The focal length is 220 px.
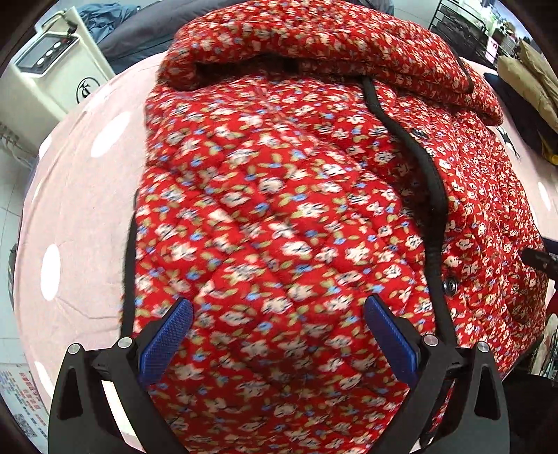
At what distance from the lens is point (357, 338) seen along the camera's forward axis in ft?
0.327

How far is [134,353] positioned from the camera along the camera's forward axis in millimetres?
58

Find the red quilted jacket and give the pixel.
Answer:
(279, 217)

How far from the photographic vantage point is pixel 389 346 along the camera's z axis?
0.075m

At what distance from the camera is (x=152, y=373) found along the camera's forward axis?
0.058 m

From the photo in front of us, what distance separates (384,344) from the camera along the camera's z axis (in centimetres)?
8.0

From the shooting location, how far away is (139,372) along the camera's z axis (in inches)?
2.05

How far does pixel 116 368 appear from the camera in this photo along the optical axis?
4.6 cm

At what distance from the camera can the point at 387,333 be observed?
0.078m
